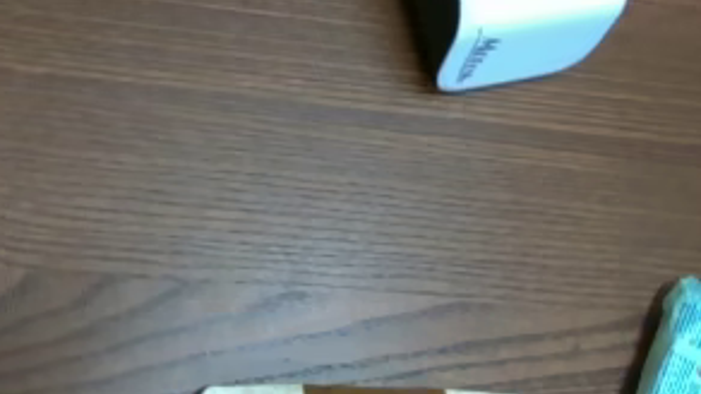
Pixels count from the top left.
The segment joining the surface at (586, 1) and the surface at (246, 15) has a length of 0.16 m.
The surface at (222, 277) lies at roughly 0.34 m from the camera.
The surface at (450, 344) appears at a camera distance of 0.37 m.
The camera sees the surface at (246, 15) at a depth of 0.39 m.
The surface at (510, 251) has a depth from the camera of 0.39 m.
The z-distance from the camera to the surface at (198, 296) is 0.34 m.
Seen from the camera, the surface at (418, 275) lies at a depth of 0.37 m.
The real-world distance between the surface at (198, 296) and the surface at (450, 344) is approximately 0.12 m.
